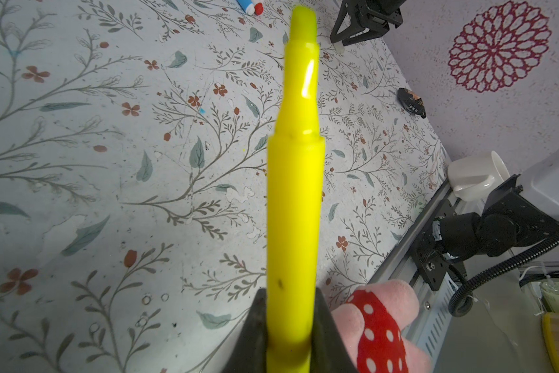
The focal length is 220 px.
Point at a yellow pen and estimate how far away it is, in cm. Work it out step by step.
Position in the image: (297, 146)
Opposite edges: (267, 189), (321, 190)
Span in the image = sqrt((321 - 267)**2 + (190 - 189)**2) = 54 px
Actual span ~ 1.4 cm
Depth = focal length * actual span / span in the image = 220 * 1.4 / 54 = 5.7 cm
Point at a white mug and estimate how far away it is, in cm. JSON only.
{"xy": [478, 174], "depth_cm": 46.4}
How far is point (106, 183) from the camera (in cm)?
17.1
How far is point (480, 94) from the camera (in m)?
0.537
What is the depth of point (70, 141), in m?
0.168
